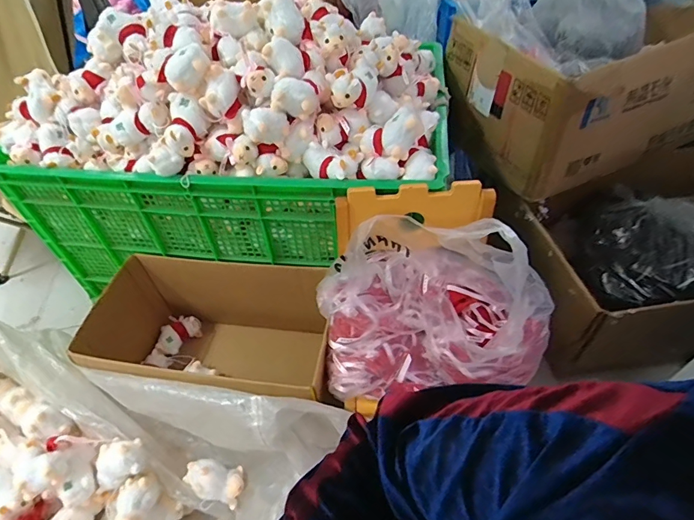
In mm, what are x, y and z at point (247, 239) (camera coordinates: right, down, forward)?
(-226, -47, 929)

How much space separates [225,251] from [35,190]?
0.438 m

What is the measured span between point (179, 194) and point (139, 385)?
386mm

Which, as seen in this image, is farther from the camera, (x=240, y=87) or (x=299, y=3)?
(x=299, y=3)

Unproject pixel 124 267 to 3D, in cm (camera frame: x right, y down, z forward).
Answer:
(-54.5, 1.8, 98.9)

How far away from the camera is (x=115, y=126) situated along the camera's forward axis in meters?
0.811

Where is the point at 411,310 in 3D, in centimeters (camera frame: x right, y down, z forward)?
(12.3, 9.7, 80.7)

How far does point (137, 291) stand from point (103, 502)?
0.458 metres

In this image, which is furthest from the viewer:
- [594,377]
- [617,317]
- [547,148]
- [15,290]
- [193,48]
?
[15,290]

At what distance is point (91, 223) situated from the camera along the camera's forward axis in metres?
0.965

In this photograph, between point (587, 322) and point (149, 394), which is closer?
point (149, 394)

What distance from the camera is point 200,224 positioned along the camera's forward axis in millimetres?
911

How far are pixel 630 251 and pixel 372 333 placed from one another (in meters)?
0.723

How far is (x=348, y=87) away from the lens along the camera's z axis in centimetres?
75.3

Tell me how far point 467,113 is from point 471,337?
62.0 centimetres

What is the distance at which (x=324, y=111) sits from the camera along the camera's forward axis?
0.840 meters

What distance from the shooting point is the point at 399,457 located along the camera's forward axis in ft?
1.125

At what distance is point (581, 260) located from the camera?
3.945 feet

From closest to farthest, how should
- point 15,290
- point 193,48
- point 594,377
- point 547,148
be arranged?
1. point 193,48
2. point 547,148
3. point 594,377
4. point 15,290

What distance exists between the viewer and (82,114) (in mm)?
851

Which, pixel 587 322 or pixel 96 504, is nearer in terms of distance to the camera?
pixel 96 504

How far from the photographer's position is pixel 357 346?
788 mm

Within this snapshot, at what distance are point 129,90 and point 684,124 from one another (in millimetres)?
1289
